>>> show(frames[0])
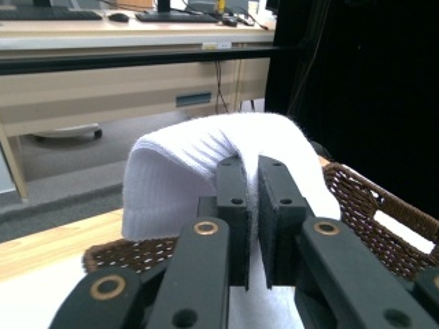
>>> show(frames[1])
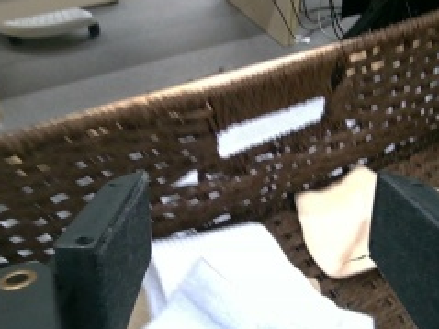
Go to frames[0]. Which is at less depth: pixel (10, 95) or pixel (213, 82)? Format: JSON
{"answer": "pixel (10, 95)"}
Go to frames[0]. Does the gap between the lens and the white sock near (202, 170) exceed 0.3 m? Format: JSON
{"answer": false}
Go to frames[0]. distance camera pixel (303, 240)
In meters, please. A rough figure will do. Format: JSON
{"answer_m": 0.07}
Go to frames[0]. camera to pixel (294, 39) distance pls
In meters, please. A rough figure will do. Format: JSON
{"answer_m": 1.46}
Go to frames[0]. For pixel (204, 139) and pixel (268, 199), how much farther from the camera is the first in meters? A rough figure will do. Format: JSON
{"answer_m": 0.04}
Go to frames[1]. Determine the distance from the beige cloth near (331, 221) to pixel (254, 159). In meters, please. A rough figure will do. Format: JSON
{"answer_m": 0.07}
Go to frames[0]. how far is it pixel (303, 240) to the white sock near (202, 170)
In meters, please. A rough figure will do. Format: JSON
{"answer_m": 0.06}
